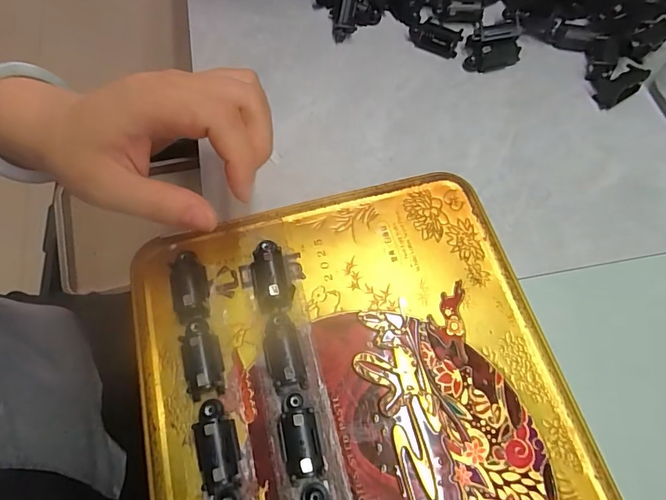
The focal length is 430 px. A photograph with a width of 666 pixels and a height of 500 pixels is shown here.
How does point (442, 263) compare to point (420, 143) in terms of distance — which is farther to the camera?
point (420, 143)

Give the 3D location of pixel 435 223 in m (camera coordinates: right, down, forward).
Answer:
(0.056, -0.015, 0.241)

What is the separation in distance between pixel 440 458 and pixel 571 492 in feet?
0.183

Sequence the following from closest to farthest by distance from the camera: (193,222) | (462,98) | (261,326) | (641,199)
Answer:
1. (193,222)
2. (261,326)
3. (641,199)
4. (462,98)

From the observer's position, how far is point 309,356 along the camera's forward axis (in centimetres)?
20.8

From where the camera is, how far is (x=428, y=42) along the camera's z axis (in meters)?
0.301

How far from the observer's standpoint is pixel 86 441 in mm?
316

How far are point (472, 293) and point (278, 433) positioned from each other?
116mm

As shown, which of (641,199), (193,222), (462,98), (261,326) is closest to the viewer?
(193,222)

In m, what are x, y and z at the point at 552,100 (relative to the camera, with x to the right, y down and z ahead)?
(0.146, -0.100, 0.294)

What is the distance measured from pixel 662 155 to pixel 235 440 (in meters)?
0.296

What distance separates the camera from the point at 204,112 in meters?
0.167

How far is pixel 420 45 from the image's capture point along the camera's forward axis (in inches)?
11.91

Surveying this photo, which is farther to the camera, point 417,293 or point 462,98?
point 462,98

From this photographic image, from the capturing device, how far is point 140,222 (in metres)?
0.777

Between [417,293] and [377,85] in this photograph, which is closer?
[417,293]

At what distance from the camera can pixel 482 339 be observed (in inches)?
8.47

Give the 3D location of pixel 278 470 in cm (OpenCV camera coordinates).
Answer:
(-2.4, 9.6, 19.0)

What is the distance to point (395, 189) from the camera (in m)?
0.246

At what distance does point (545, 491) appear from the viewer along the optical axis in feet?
0.630

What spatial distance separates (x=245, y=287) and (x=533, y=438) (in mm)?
149

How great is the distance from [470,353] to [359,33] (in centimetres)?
23.3

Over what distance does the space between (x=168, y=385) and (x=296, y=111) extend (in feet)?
0.603
